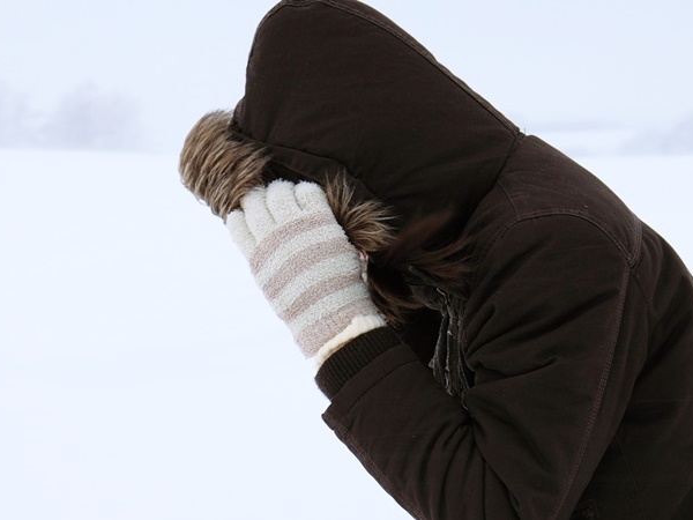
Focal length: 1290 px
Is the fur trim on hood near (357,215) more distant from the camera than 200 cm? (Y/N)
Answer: N.
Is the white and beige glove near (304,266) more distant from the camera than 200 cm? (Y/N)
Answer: N.
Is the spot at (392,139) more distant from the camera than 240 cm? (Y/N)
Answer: N.
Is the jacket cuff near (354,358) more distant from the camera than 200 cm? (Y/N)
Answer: N.
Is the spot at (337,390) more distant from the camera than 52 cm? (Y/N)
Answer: Y.
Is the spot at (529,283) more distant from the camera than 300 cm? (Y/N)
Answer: N.
